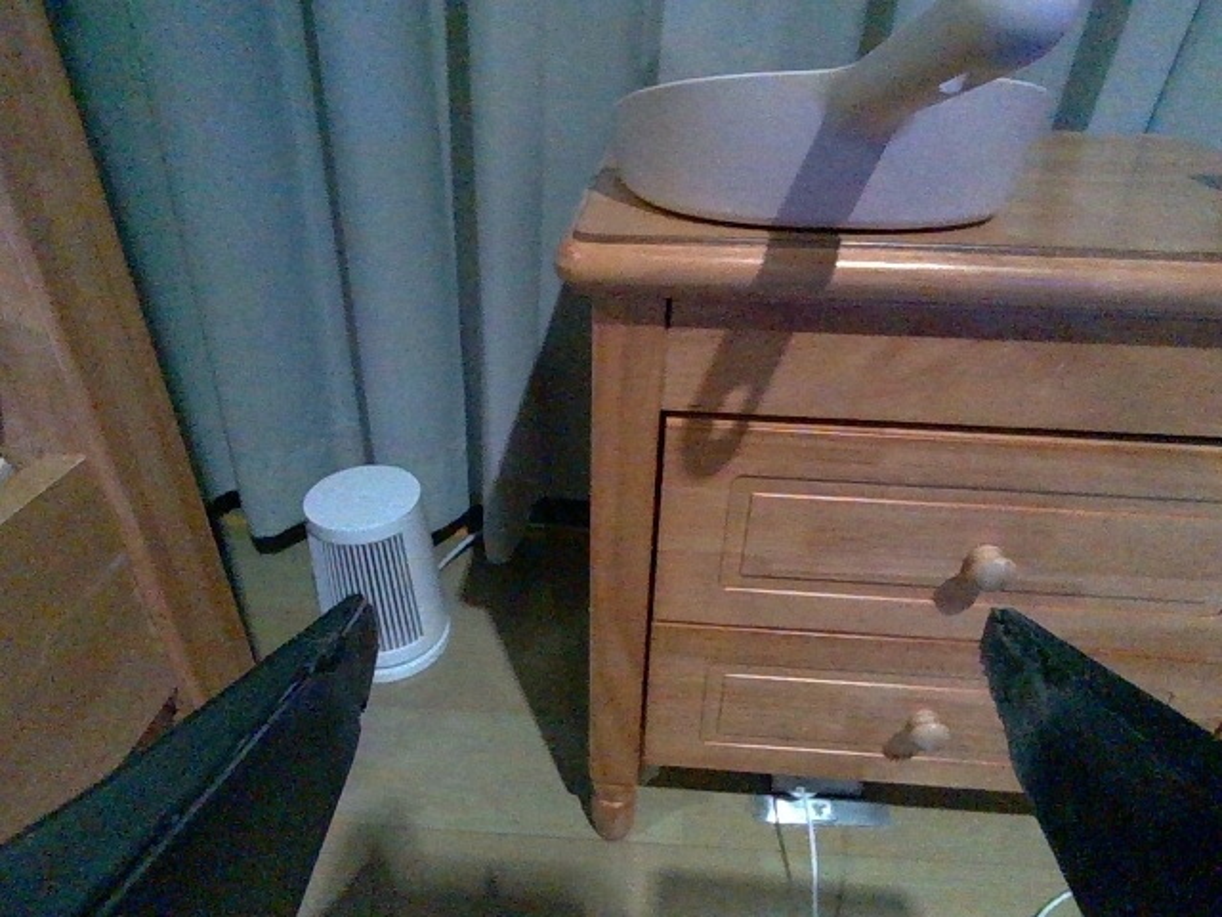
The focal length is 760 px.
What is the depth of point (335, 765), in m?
0.091
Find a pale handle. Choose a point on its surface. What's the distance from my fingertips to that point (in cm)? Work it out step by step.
Where the fingertips would meet: pixel (677, 629), depth: about 10.2 cm
Pale handle: pixel (990, 572), depth: about 42.3 cm
Ahead = object depth - fingertip depth = 42.3 - 10.2 = 32.1 cm
Right of the fingertips: about 20.3 cm
Down from the fingertips: about 3.6 cm
Distance = sqrt(ahead^2 + right^2 + down^2) = sqrt(32.1^2 + 20.3^2 + 3.6^2) = 38.2 cm
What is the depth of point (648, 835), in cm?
64.9
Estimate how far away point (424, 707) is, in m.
0.770
